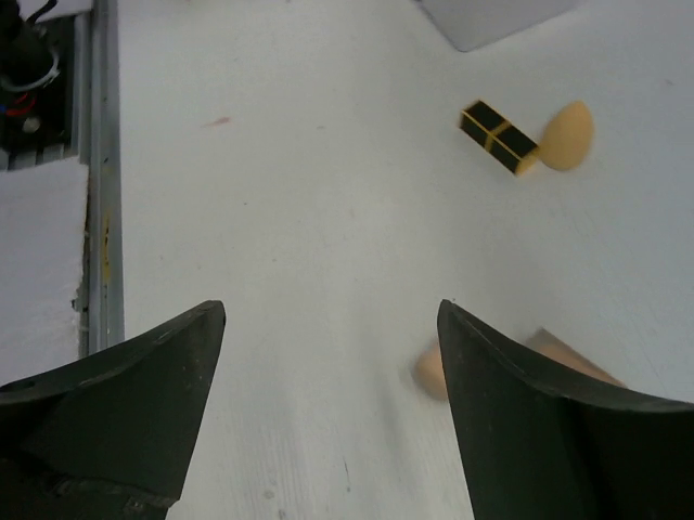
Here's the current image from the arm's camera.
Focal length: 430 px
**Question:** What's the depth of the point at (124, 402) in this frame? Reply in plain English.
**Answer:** Roughly 8.6 centimetres from the viewpoint.

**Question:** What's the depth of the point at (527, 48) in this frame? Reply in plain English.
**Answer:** Roughly 43.1 centimetres from the viewpoint.

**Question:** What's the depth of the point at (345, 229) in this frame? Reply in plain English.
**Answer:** Roughly 36.8 centimetres from the viewpoint.

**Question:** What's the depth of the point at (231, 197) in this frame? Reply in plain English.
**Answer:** Roughly 39.3 centimetres from the viewpoint.

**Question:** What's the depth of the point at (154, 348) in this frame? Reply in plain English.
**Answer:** Roughly 10.0 centimetres from the viewpoint.

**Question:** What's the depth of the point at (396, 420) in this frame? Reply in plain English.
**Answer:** Roughly 30.3 centimetres from the viewpoint.

